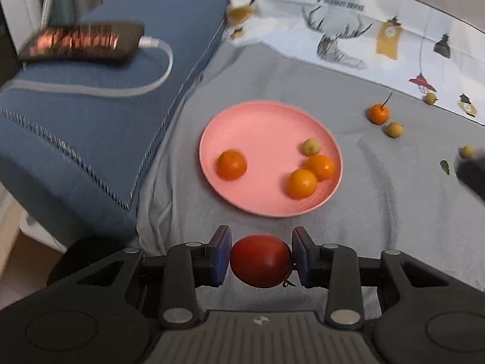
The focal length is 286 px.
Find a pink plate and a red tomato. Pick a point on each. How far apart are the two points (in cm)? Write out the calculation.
Pink plate: pixel (267, 122), depth ~ 45.1 cm
Red tomato: pixel (261, 266), depth ~ 12.3 cm
Difference across the image ~ 11.2 cm
Depth difference = 45.1 - 12.3 = 32.8 cm
Total distance = sqrt(difference across the image**2 + depth difference**2) = sqrt(11.2**2 + 32.8**2) = 34.7 cm
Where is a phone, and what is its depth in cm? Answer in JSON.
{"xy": [83, 42], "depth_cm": 26.4}
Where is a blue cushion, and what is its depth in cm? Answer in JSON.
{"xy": [95, 122], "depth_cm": 24.5}
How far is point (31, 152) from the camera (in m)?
0.192
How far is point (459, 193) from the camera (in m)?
0.425
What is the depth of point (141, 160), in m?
0.333
